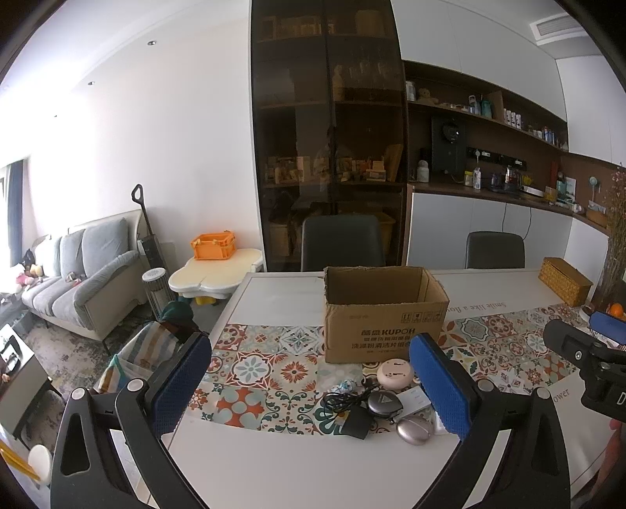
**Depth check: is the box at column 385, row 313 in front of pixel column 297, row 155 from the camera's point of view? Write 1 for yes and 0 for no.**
1

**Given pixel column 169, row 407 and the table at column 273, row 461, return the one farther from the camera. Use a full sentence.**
Measured from the camera, the farther of pixel column 169, row 407 and the table at column 273, row 461 is the table at column 273, row 461.

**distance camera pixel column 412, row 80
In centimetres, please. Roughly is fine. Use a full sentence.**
Pixel column 412, row 80 is at a depth of 113 cm.

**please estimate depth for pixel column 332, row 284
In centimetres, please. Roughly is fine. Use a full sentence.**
The depth of pixel column 332, row 284 is 53 cm.

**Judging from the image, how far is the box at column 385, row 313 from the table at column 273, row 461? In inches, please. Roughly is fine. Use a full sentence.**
Measured in 3D, the distance from the box at column 385, row 313 to the table at column 273, row 461 is 12 in.

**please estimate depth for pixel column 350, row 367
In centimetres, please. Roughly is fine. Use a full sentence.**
The z-distance from the camera to pixel column 350, row 367 is 46 cm.

